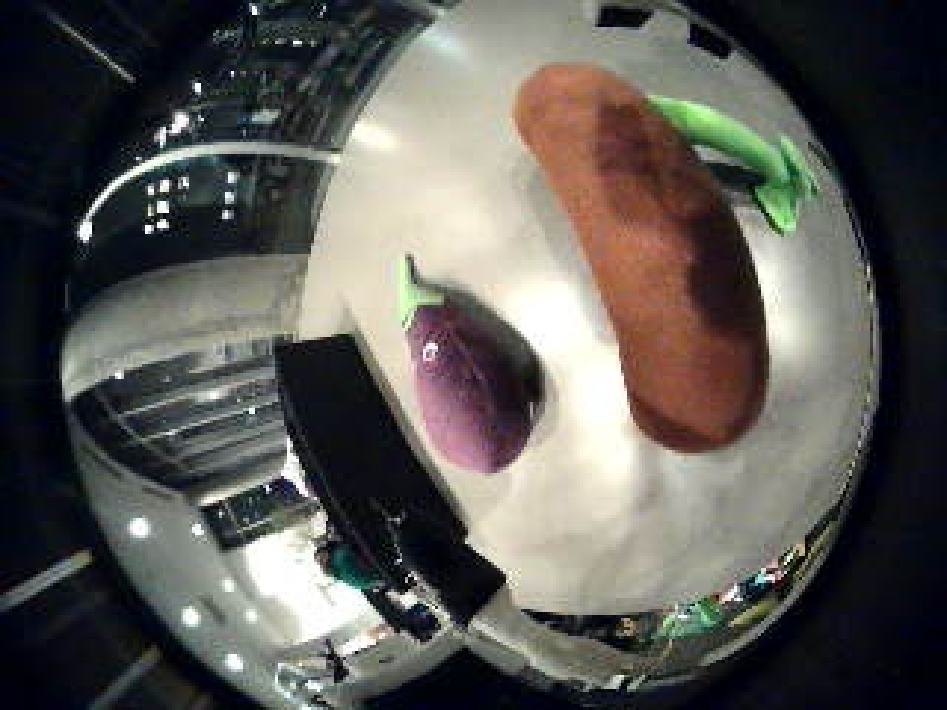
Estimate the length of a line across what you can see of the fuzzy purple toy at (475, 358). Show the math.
Actual size ≈ 8.9 cm
Opposite edges: (416, 373), (522, 348)
Size in the image = √((522 - 416)² + (373 - 348)²) = 109 px
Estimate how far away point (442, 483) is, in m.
0.292
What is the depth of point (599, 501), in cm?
15.6
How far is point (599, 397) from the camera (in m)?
0.149
